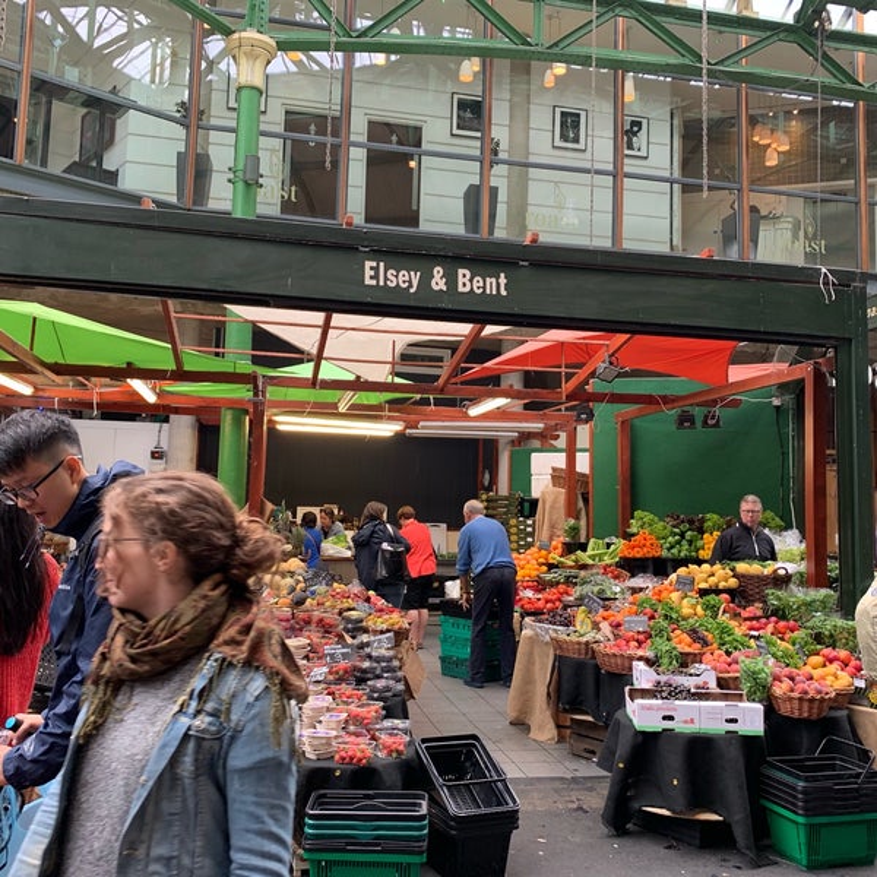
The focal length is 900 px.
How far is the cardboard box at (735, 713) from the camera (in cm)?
506.2
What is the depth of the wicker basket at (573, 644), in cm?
711.3
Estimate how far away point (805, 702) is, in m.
5.234
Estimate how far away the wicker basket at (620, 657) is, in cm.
635.2
